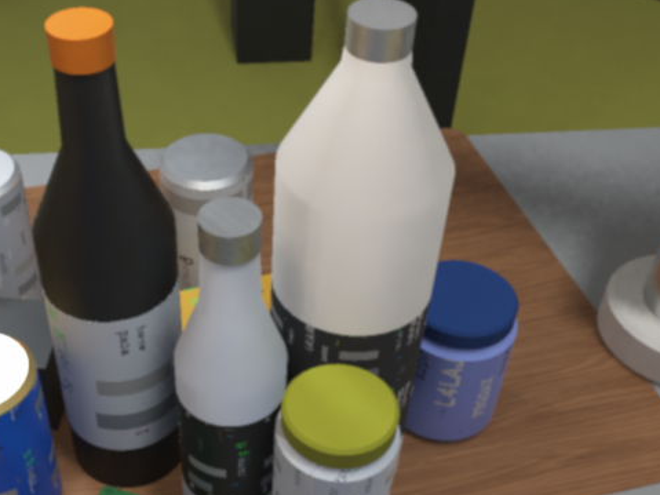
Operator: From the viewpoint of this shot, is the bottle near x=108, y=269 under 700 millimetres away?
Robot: Yes.
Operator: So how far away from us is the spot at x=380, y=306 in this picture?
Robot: About 476 millimetres.
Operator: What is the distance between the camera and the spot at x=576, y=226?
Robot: About 822 millimetres.
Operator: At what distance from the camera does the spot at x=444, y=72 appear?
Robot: About 1759 millimetres.
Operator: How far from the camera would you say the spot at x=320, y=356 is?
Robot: About 501 millimetres.
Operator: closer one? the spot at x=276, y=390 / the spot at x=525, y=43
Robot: The spot at x=276, y=390.
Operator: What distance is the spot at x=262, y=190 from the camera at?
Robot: About 833 millimetres.
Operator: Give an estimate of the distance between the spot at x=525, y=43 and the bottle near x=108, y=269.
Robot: About 2484 millimetres.
